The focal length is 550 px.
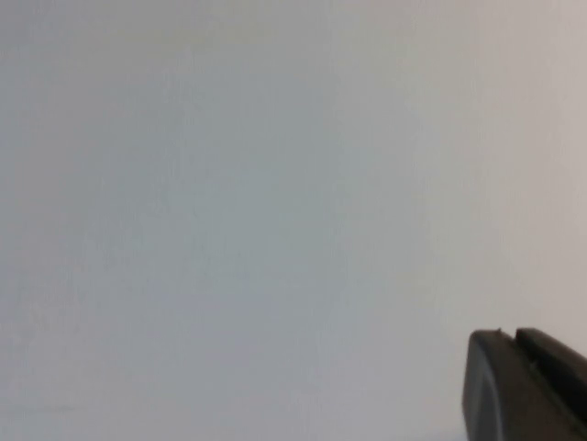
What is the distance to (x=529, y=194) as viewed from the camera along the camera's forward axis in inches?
23.30

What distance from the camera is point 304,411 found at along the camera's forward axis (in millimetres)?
595

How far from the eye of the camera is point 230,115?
58.6cm

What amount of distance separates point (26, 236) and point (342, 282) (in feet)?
1.104

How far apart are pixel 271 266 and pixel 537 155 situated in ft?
1.001

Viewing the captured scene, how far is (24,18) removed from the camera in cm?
58.1

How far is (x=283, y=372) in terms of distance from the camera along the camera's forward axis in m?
0.595

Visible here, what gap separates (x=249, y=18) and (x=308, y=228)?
0.747ft

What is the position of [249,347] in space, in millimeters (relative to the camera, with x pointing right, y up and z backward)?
(-44, -128, -594)

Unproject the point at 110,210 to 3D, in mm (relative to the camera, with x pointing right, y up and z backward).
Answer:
(-189, 18, -587)

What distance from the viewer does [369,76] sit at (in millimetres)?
586

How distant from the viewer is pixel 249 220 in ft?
1.933

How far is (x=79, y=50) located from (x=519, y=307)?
0.537 meters

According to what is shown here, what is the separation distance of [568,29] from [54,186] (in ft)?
1.851

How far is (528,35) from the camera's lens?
58.7 centimetres

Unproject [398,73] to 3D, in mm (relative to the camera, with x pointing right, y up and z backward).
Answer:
(114, 162, -586)

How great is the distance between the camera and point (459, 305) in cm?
59.5

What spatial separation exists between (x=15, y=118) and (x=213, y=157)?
0.209 metres
